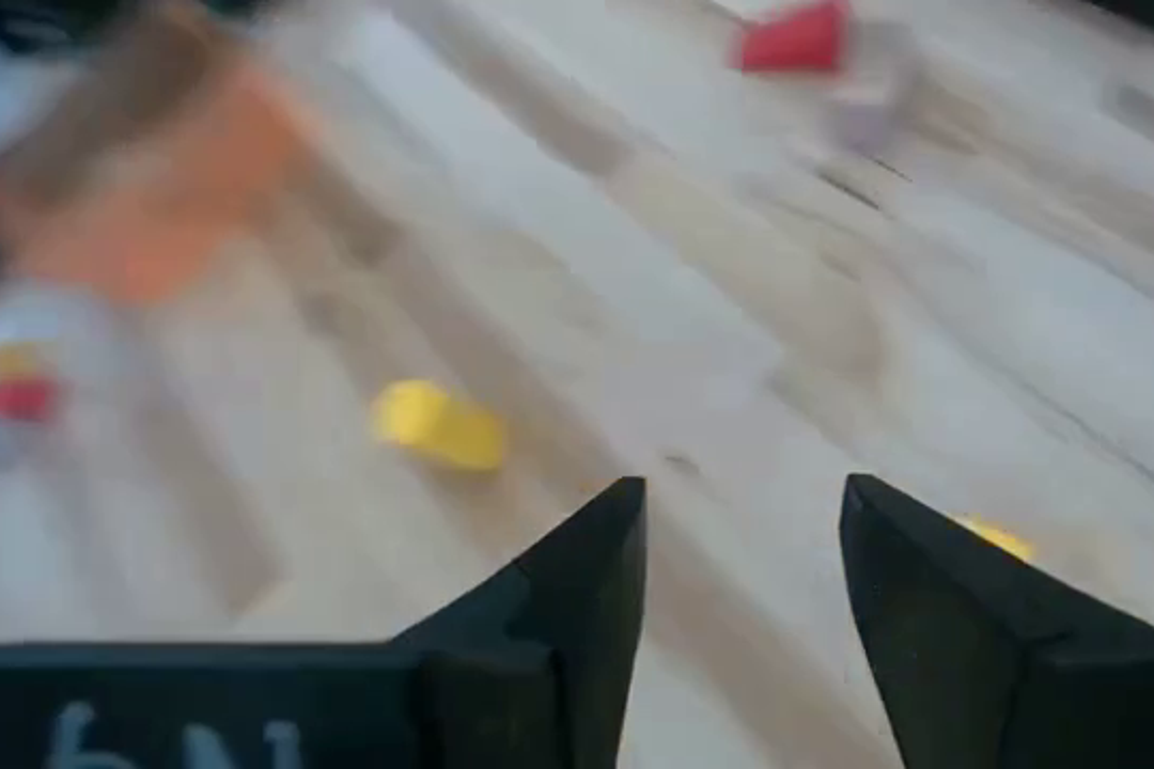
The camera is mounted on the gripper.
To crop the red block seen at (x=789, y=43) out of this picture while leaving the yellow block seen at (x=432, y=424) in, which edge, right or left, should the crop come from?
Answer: right
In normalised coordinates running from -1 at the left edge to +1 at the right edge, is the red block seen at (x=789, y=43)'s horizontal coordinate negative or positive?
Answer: positive
